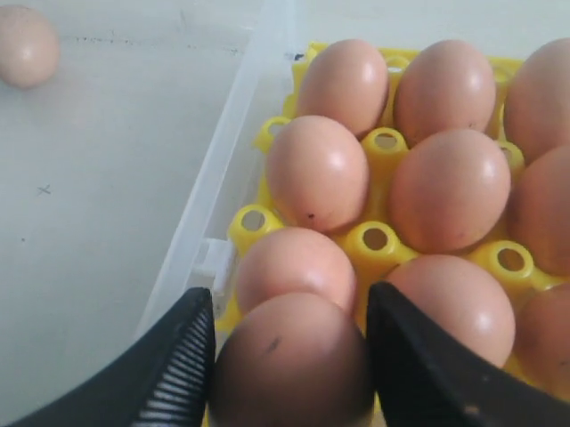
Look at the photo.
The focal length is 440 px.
Operator: What is the distance between the camera and the surface at (365, 171)?
A. 259 mm B. 174 mm
Robot: B
Operator: Okay, the surface at (532, 57) versus the surface at (158, 406): which one's closer to the camera?
A. the surface at (158, 406) B. the surface at (532, 57)
Robot: A
Operator: From this vantage point, how far off is the surface at (130, 85)?
A. 66 mm B. 595 mm C. 286 mm D. 137 mm
Robot: C
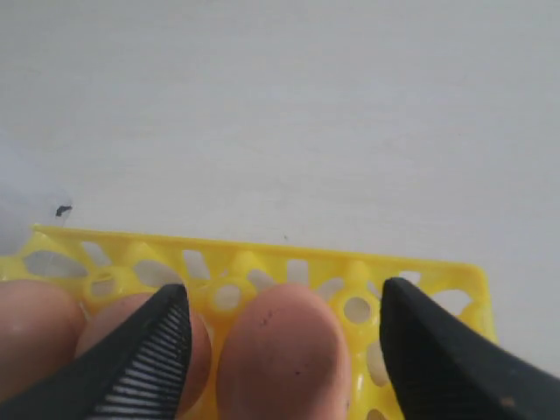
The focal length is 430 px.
Operator: What is the distance between the camera and the surface at (267, 261)?
A. 361 mm B. 697 mm C. 187 mm D. 97 mm
Robot: C
Operator: Okay, the surface at (452, 66) versus the surface at (248, 347): which one's closer to the camera?
A. the surface at (452, 66) B. the surface at (248, 347)
Robot: B
Operator: From this vantage point, how far off is the surface at (434, 400)?
A. 50 mm B. 85 mm
Robot: B
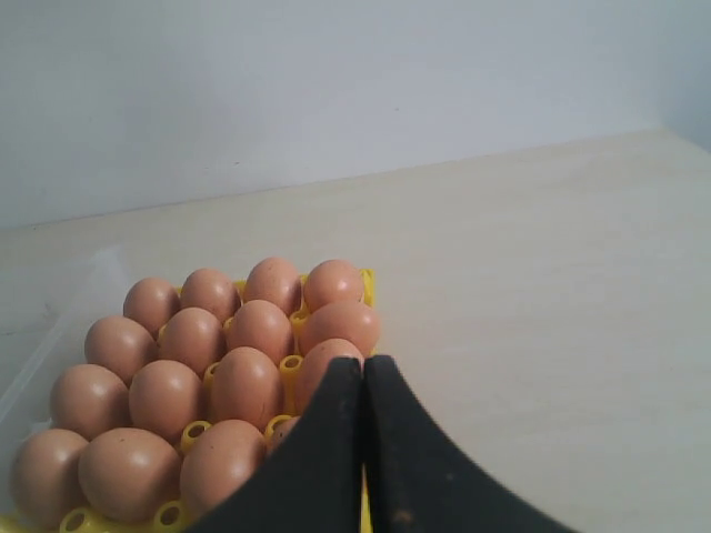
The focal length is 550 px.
Operator: What is the distance between the camera and the surface at (201, 130)?
A. 659 mm B. 348 mm
Robot: A
Operator: Okay, the surface at (489, 271) versus the surface at (388, 185): which one's closer to the camera?
A. the surface at (388, 185) B. the surface at (489, 271)
Robot: B
Operator: From this vantage point, how far off is the surface at (442, 181)?
A. 659 mm B. 2075 mm C. 1170 mm D. 372 mm
Robot: A
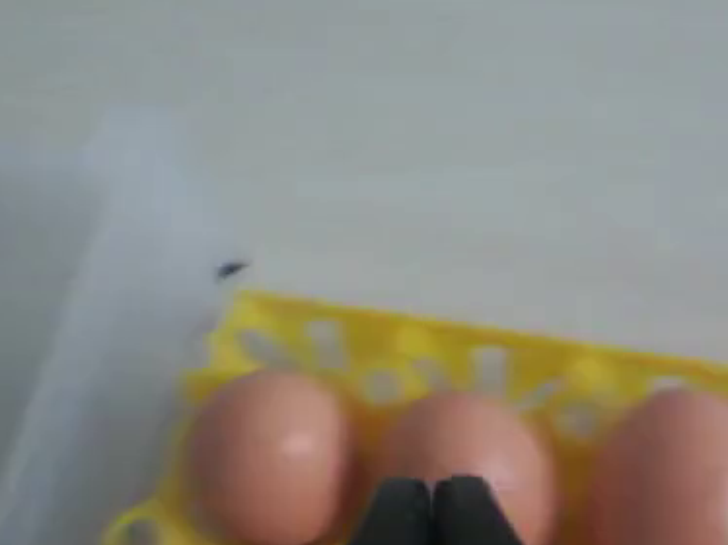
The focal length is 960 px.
Operator: What is the distance between the camera and the surface at (542, 69)?
A. 609 mm B. 338 mm
Robot: B
Operator: From this vantage point, how far off is the surface at (487, 72)?
A. 707 mm B. 339 mm
Robot: B
